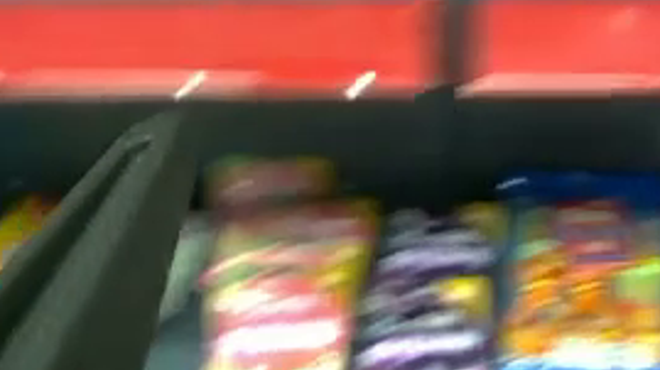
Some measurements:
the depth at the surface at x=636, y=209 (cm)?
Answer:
72.6 cm
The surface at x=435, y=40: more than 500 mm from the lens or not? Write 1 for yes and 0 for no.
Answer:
0
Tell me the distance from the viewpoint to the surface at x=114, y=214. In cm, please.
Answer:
10.5 cm
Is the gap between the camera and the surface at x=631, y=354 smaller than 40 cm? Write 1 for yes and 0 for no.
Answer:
0
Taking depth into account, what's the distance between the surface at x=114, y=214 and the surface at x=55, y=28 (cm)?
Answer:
29.6 cm
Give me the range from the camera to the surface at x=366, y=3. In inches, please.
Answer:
13.6 in
